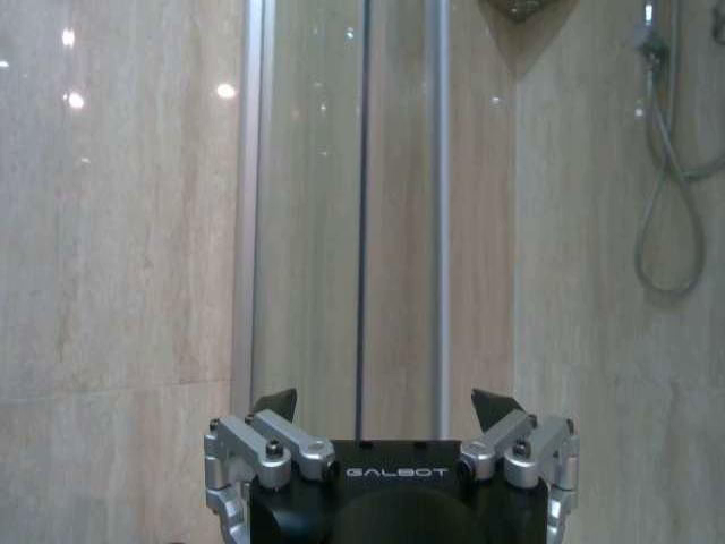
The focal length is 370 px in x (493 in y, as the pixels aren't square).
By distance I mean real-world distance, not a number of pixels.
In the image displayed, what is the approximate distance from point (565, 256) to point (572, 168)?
7.30 inches

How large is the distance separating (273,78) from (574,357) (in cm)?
91.8

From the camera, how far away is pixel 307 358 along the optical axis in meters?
0.772

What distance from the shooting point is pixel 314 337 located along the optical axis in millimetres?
787

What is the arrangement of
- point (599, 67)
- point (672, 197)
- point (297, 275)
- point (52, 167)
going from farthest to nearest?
1. point (599, 67)
2. point (672, 197)
3. point (297, 275)
4. point (52, 167)

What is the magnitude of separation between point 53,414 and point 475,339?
0.939 meters

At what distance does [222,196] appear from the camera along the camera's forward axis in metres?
0.695

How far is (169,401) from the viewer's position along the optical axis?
63.8 centimetres

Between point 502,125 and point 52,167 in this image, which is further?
point 502,125

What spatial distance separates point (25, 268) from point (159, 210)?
18.8 centimetres

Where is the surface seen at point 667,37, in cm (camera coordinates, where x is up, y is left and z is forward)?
(41.2, -69.6, 86.1)

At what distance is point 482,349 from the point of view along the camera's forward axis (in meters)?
1.084

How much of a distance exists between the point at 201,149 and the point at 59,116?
0.659ft

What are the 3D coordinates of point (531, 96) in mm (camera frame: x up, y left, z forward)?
(414, -509, 1144)

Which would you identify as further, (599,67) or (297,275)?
(599,67)

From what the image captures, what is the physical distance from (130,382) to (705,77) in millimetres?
1236

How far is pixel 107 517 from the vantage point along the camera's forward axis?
0.589 meters

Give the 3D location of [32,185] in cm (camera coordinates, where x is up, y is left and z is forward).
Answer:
(10.0, 49.7, 54.8)

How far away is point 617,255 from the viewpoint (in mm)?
932

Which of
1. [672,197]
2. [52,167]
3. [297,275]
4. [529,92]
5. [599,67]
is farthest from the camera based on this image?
[529,92]

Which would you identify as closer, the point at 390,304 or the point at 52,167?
the point at 52,167

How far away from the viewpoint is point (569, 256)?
40.53 inches

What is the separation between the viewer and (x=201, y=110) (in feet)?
2.222
